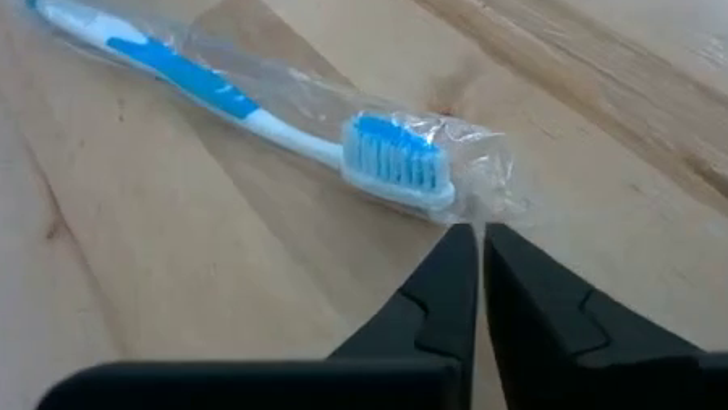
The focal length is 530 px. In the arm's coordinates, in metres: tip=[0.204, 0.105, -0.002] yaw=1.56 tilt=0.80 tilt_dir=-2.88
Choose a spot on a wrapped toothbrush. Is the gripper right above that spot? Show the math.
Wrapped toothbrush: pixel (246, 117)
Going straight down, the gripper lands at: (500, 266)
Gap right in the image ≈ -0.069 m
Gap up in the image ≈ 0.045 m
Image right, in the arm's axes = (cos(yaw), sin(yaw)) = (cos(1.56), sin(1.56)) = (0.011, 1.000)
Image up, in the arm's axes = (-sin(yaw), cos(yaw)) = (-1.000, 0.011)
Move = gap right × image right + gap up × image up = -0.069 × (0.011, 1.000) + 0.045 × (-1.000, 0.011) = (-0.046, -0.069) m
New position = tip + move = (0.204, 0.105) + (-0.046, -0.069) = (0.158, 0.036) m
Length of the move = √((-0.046)² + (-0.069)²) = 0.083 m
Lined up (within 0.02 m)? 0.083 ≥ 0.02, so no
